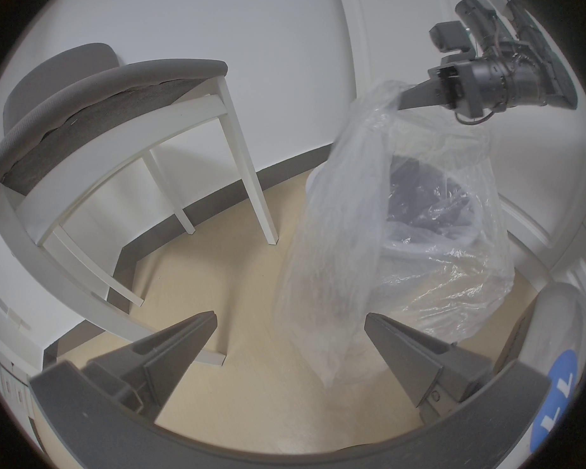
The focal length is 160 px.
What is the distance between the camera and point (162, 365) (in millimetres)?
43

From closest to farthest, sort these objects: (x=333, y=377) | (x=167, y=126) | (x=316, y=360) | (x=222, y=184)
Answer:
1. (x=167, y=126)
2. (x=333, y=377)
3. (x=316, y=360)
4. (x=222, y=184)

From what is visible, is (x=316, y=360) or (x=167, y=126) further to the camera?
(x=316, y=360)

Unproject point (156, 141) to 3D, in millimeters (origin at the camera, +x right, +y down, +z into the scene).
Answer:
(-154, -106, 136)

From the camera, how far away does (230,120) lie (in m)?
0.248

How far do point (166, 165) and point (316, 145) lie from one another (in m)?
0.650

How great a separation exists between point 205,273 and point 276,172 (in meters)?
0.510

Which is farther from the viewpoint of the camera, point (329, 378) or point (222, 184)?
point (222, 184)

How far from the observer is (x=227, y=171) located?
1.965 ft

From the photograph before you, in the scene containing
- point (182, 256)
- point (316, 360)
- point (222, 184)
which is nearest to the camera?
point (316, 360)

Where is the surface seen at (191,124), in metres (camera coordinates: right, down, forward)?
(-0.140, -0.153, 0.179)

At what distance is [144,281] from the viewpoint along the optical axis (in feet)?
1.512

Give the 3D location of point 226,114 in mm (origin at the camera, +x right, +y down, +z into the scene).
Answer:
(-117, -213, 239)

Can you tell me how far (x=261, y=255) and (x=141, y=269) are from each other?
1.749 feet

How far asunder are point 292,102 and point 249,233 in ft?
1.836

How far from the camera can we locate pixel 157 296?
41.1cm

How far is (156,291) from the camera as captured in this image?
42.4 cm

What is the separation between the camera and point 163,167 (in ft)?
1.501

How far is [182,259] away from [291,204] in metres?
0.442

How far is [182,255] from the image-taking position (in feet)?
1.706

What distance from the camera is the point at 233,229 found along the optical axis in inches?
22.44

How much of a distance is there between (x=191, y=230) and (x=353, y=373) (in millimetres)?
681
